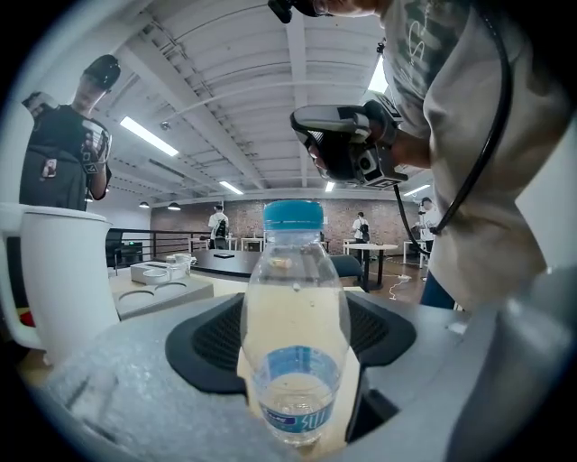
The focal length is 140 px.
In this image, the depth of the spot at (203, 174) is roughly 3924 millimeters.
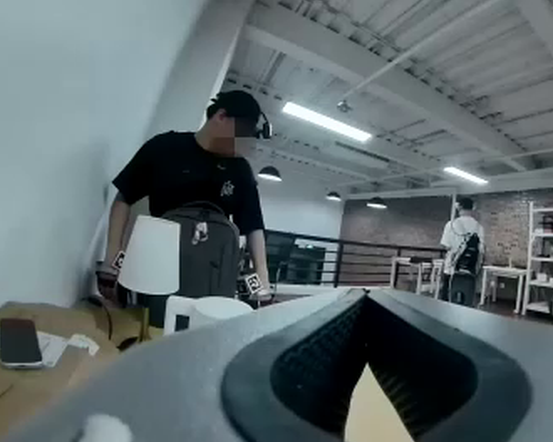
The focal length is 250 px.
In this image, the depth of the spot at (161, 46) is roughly 980 millimeters.
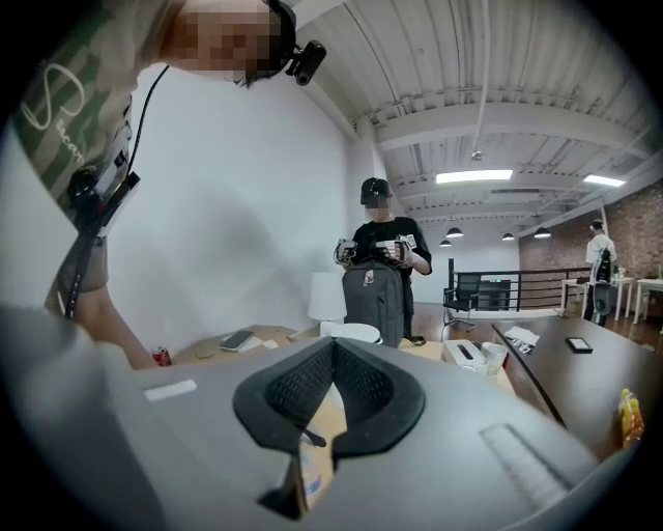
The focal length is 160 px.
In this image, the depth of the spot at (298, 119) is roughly 865 millimeters.
